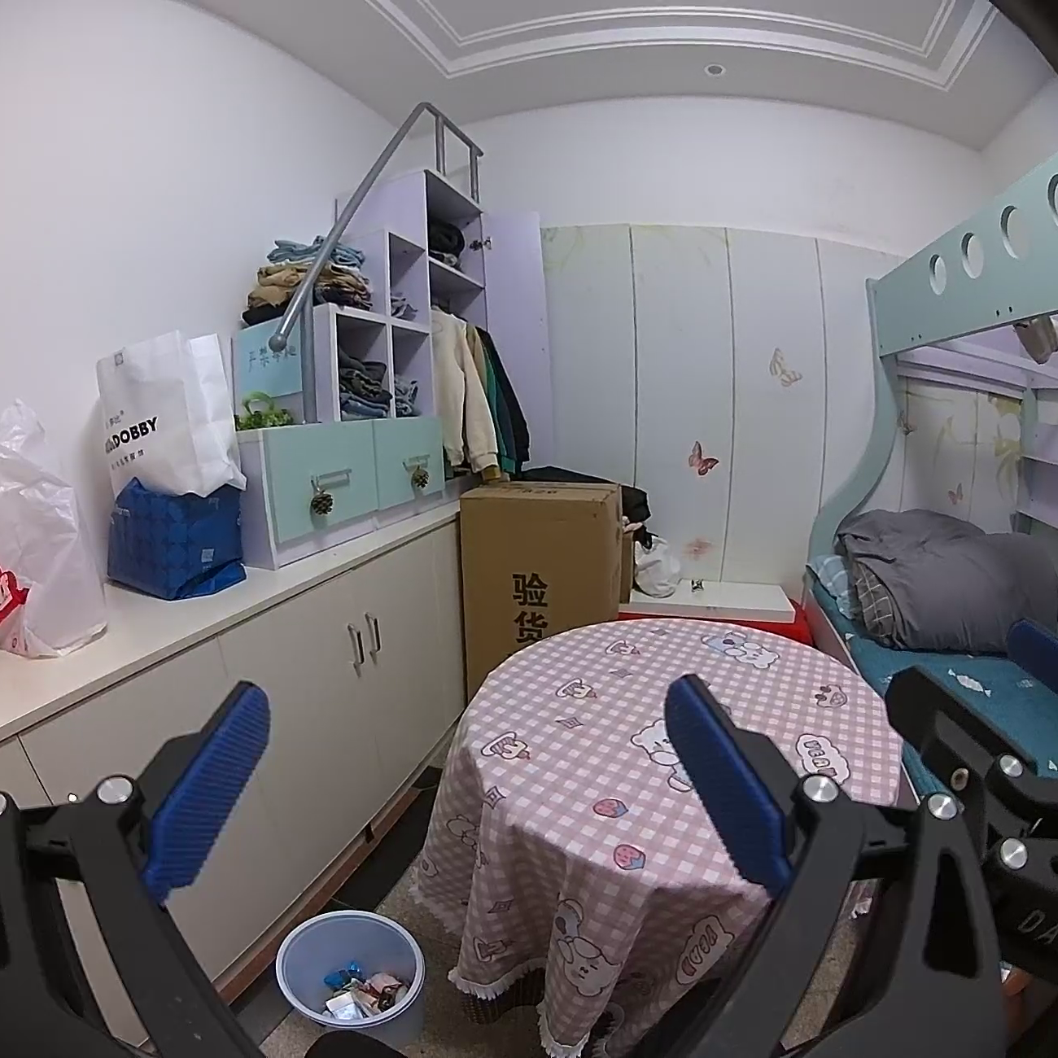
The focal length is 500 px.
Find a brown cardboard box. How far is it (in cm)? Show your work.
Location: (539, 548)
Edges: (463, 591), (619, 584)
Size in the image = sqrt((619 - 463)^2 + (591 - 584)^2) = 156 px
True size: about 47.2 cm
Depth = focal length * true size / size in the image = 500 * 47.2 / 156 = 151.3 cm
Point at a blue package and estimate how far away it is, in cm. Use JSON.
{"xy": [168, 545], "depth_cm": 81.1}
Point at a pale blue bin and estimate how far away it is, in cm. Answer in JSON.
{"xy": [336, 938], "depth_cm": 68.5}
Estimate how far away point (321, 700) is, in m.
0.98
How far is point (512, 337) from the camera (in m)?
1.91
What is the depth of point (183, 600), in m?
0.83
